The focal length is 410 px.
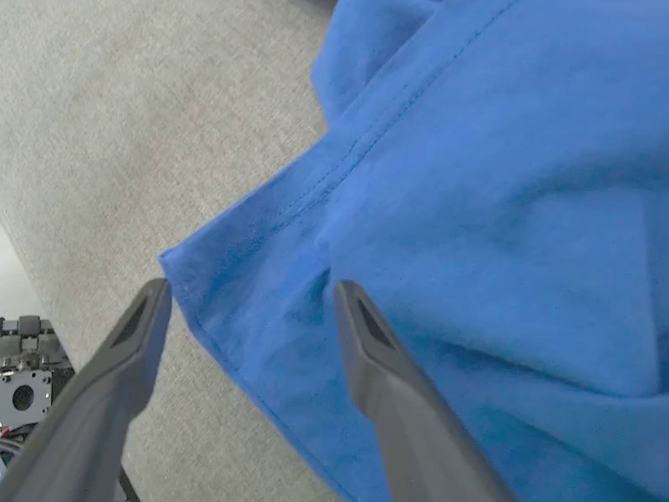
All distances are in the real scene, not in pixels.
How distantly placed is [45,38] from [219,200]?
157mm

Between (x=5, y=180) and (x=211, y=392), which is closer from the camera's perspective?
(x=211, y=392)

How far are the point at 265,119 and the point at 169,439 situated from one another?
0.133m

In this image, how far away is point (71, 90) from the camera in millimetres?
193

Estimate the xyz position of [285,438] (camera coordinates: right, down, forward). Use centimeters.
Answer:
(-1.7, 6.5, 14.3)

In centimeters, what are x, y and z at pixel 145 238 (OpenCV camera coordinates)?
(-8.2, -0.5, 16.9)

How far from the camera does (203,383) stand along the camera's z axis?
154 mm

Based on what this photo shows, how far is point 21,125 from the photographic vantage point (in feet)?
0.639

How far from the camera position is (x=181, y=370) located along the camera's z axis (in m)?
0.156

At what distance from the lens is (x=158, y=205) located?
17.1 cm

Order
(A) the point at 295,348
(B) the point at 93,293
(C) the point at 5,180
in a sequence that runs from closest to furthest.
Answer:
(A) the point at 295,348 → (B) the point at 93,293 → (C) the point at 5,180

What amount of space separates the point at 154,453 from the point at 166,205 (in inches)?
3.92

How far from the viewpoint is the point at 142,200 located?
0.173 metres

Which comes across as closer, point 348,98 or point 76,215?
point 348,98

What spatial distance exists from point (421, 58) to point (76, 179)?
0.161 m

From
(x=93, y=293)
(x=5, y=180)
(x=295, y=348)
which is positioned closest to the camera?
(x=295, y=348)

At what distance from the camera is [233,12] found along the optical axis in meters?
0.185

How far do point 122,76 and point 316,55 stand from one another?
9.9cm

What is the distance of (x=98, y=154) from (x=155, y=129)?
0.107ft

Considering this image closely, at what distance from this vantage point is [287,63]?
17.5 centimetres

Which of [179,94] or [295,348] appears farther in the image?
[179,94]

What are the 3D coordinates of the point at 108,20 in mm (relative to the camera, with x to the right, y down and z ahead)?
(-120, -124, 198)

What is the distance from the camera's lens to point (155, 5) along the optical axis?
0.638 ft
